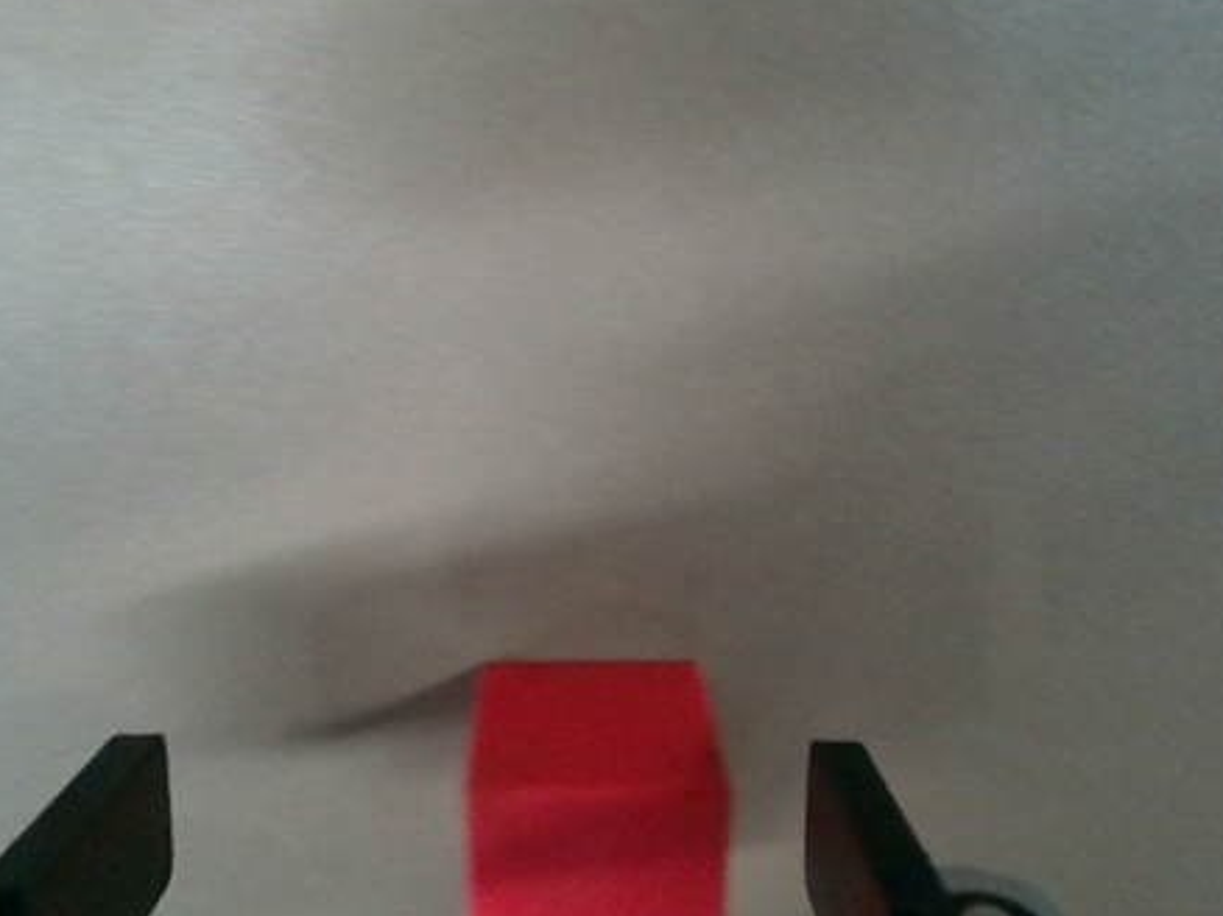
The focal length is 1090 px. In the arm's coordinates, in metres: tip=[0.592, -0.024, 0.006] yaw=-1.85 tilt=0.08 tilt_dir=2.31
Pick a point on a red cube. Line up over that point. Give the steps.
Red cube: at (598, 864)
Spot straight below the gripper: (490, 809)
Error right in the picture ≈ 0.017 m
Error up in the picture ≈ 0.006 m, after correcting for the viewing angle (in raw pixels, the point is below the landing spot)
Picture right, in the arm's axes = (cos(yaw), sin(yaw)) = (cos(-1.85), sin(-1.85)) = (-0.276, -0.961)
Picture up, in the arm's axes = (-sin(yaw), cos(yaw)) = (0.961, -0.276)
Move = error right × picture right + error up × picture up = 0.017 × (-0.276, -0.961) + 0.006 × (0.961, -0.276) = (0.001, -0.018) m
Goal = tip + move = (0.592, -0.024) + (0.001, -0.018) = (0.593, -0.042) m
Length of the move = √(0.001² + (-0.018)²) = 0.018 m
Already lined up (within 0.02 m)? 0.018 < 0.02, so yes
